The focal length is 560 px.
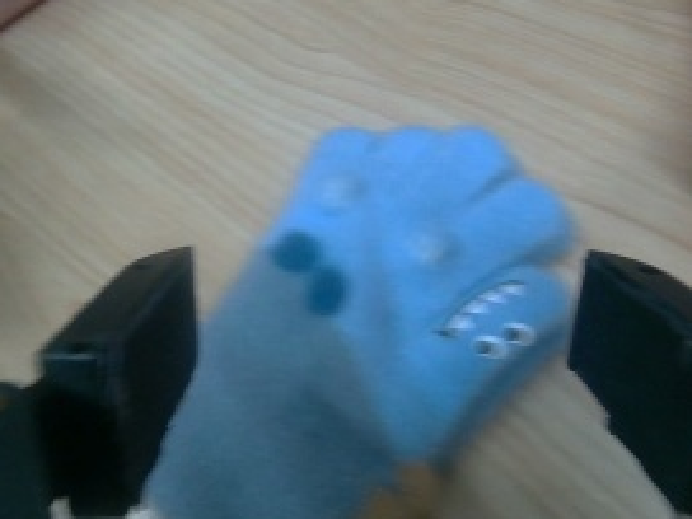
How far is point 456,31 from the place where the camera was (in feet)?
0.69

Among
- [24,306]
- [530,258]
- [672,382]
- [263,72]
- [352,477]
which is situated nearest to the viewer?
[672,382]

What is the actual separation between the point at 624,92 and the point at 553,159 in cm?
3.6

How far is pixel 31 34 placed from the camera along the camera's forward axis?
251mm

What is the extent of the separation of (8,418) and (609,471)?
0.12 metres

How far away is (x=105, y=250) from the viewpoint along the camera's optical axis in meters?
0.18

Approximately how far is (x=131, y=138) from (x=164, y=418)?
0.15m

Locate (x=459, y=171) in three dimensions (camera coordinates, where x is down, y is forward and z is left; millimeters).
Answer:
(-26, 165, -34)

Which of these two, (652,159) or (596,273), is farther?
(652,159)

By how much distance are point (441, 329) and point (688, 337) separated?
0.07m

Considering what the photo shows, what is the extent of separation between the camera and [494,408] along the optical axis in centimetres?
13.9

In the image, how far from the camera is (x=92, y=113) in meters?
0.22

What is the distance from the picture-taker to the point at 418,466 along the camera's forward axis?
0.13m

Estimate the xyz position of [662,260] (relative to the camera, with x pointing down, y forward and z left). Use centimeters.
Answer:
(0.0, 15.3, -8.7)

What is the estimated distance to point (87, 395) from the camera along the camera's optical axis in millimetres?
66

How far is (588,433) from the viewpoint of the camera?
0.13 metres

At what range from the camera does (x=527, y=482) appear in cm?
13.1

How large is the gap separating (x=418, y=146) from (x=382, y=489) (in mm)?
100

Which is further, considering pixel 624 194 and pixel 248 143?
pixel 248 143

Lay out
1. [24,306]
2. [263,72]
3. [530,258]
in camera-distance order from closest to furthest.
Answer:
[530,258]
[24,306]
[263,72]

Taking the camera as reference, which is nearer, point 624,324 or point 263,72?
point 624,324

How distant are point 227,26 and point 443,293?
156mm

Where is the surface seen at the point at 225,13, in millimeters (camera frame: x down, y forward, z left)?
(-106, 236, 52)
